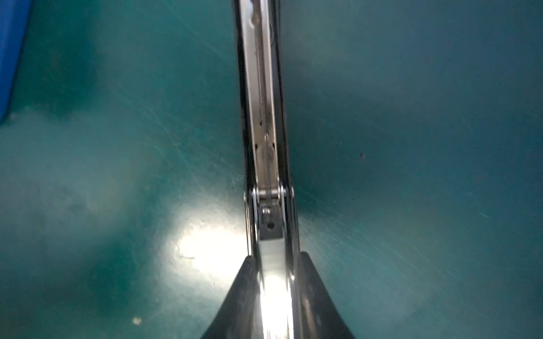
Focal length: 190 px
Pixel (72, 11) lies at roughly 4.5 in from the camera.
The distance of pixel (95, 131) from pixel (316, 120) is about 5.5 in.
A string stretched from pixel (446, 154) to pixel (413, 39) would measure 2.7 in.
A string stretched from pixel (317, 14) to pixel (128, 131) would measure 5.3 in.
